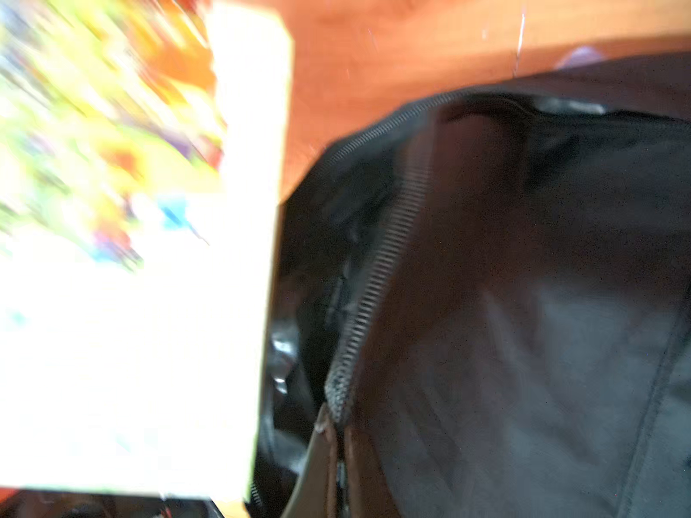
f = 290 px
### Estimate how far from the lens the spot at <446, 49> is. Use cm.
25.2 cm.

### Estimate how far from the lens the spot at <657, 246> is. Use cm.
16.6 cm.

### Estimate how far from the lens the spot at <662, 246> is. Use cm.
16.5 cm.

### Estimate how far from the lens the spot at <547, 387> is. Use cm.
17.8 cm.

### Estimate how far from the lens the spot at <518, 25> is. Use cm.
22.3 cm.

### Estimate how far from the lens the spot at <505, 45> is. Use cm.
22.6 cm.

